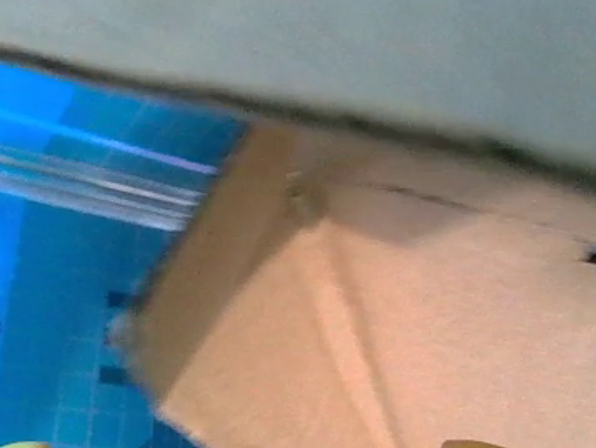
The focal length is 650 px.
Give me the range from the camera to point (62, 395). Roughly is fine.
I'd say 26 in.

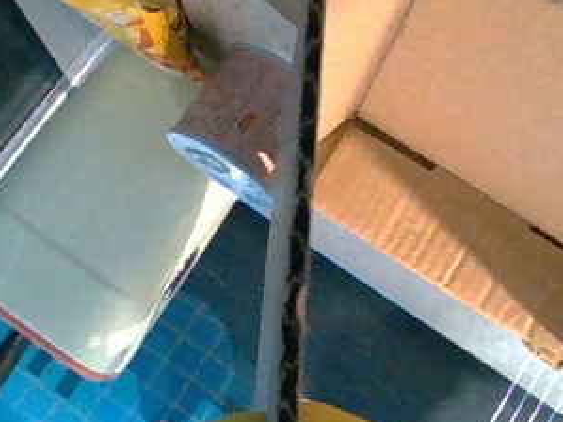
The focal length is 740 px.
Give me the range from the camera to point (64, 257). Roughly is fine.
I'd say 18 in.

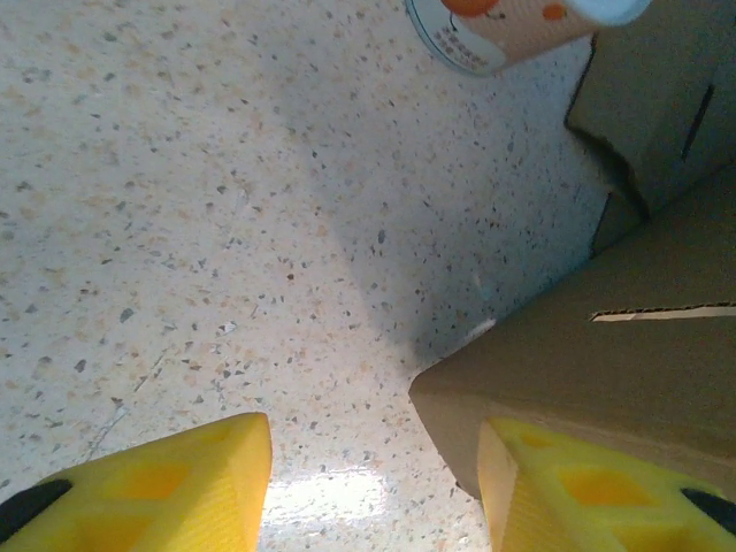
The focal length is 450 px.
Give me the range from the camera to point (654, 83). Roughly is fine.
I'd say 10 in.

